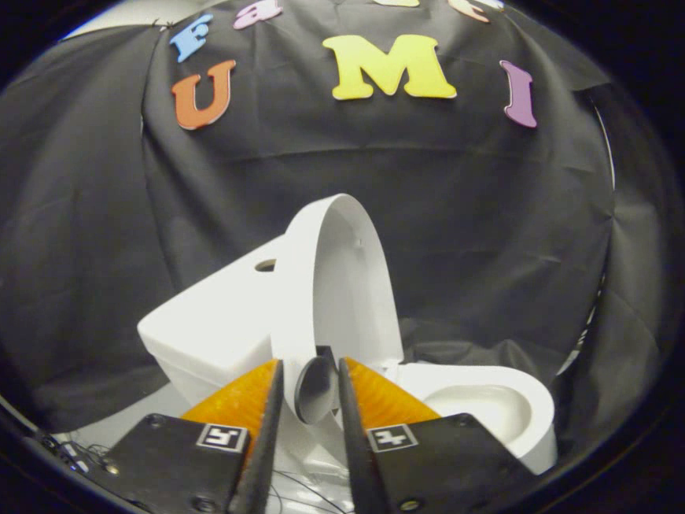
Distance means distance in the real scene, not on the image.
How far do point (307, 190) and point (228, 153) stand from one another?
1.258 ft

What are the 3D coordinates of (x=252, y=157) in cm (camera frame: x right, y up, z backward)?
(-33.8, 44.2, -86.3)

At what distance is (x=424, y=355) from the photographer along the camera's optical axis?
1.05 m

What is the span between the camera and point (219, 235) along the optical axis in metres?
1.02

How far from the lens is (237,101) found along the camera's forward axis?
75.2 centimetres

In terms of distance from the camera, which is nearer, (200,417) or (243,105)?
(200,417)

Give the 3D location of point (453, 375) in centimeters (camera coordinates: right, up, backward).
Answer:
(23.2, -27.1, -42.3)

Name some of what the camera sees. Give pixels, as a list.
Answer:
- toilet lid (340, 282)

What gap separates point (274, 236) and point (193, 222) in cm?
44.5

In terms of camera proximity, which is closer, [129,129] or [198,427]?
[198,427]

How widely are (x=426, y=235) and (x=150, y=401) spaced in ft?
4.64

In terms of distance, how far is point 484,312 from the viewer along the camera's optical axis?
3.117 feet

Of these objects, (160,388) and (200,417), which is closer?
(200,417)

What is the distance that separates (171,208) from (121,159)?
0.41 m

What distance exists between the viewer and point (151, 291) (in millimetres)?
978

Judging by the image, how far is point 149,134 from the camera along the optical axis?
0.81 metres

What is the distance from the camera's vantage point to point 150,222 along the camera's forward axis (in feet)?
3.20

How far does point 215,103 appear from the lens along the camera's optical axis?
0.74 m
